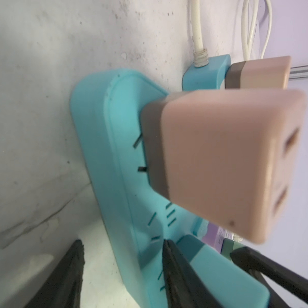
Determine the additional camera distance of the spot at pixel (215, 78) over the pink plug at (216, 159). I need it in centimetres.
10.6 cm
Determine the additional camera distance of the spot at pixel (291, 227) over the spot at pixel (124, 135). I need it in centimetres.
61.0 cm
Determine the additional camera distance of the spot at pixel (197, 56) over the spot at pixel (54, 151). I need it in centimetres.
9.7 cm
